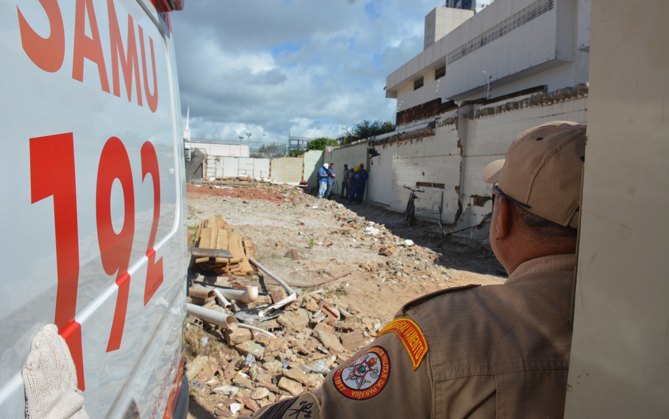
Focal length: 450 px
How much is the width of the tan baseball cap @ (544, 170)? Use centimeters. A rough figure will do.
It's about 16cm across.
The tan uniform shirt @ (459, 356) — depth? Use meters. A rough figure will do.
Estimated at 0.68m.
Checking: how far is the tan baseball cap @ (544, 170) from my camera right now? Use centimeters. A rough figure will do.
Roughly 77cm.
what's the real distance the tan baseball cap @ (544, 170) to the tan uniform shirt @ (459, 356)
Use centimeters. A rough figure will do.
Estimated: 34cm.
